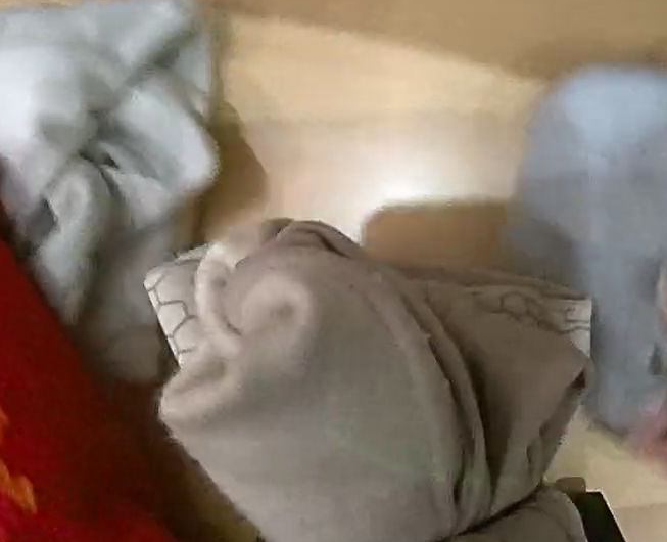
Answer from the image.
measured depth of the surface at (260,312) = 8.1 centimeters
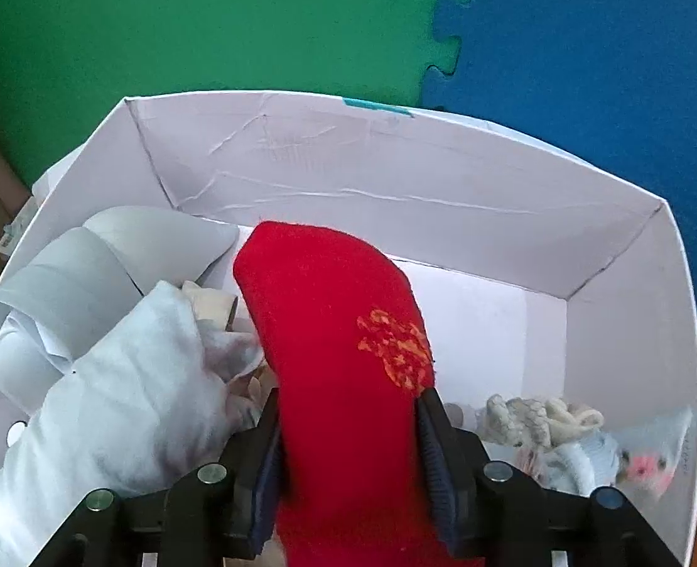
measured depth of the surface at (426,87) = 30.1 centimeters
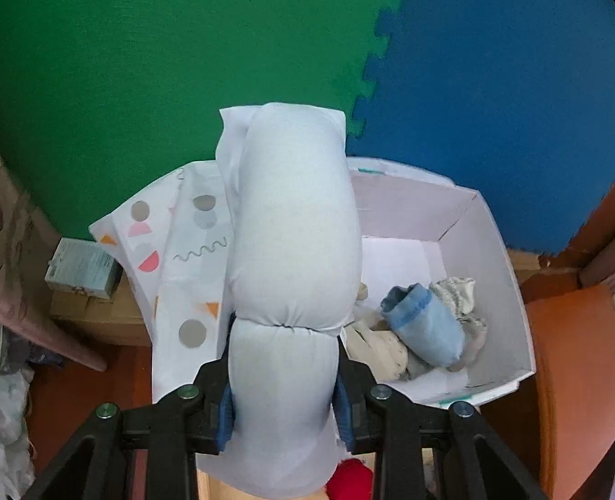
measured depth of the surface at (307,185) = 9.3 centimeters
